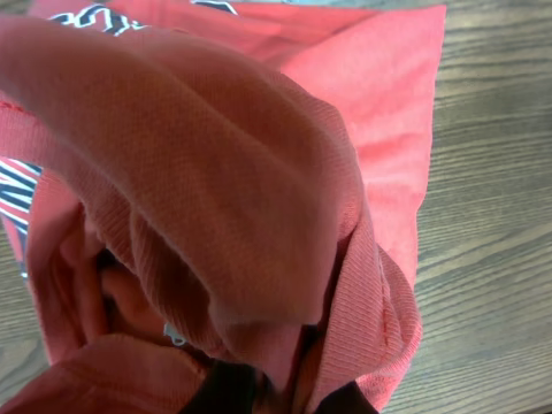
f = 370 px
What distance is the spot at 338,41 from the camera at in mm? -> 206 mm
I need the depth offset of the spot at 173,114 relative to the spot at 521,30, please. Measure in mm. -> -169 mm
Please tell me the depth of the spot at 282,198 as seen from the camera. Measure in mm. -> 78 mm
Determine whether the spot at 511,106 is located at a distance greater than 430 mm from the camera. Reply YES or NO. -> NO
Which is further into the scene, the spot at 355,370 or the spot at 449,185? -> The spot at 449,185
